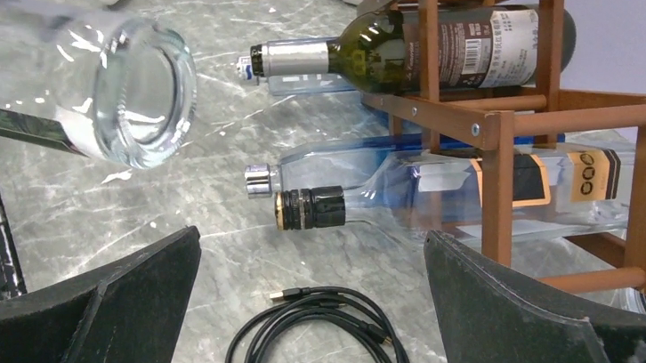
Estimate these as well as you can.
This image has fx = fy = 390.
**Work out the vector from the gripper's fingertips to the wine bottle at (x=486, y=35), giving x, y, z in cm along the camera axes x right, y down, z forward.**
[14.5, -15.3, 18.2]

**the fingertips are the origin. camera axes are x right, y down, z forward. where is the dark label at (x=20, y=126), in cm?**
[-17.4, -5.7, 7.6]

